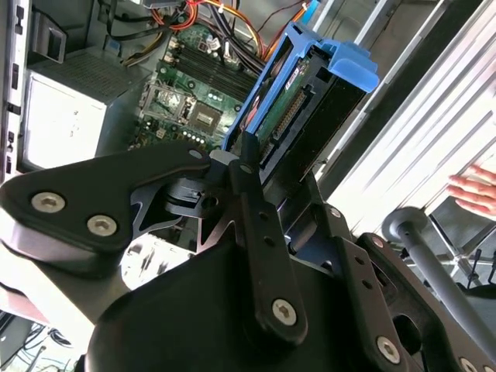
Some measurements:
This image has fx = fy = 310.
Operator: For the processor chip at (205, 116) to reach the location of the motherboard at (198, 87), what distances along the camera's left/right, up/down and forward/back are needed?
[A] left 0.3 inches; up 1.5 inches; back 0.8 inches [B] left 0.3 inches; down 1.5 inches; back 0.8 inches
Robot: A
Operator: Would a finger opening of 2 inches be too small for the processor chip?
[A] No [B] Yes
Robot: A
